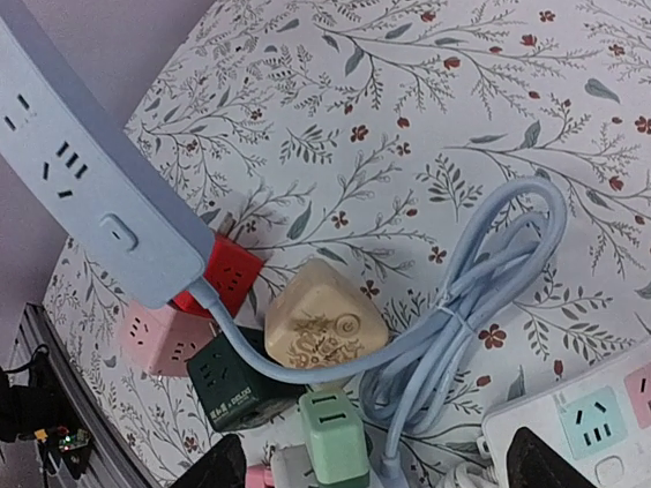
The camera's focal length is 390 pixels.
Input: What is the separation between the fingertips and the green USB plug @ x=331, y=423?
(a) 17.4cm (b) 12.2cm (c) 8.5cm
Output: (c)
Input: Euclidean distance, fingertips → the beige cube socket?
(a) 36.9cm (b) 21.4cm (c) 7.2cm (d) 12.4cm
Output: (d)
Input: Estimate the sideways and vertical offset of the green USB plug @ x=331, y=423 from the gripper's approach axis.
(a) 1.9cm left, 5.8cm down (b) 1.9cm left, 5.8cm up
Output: (a)
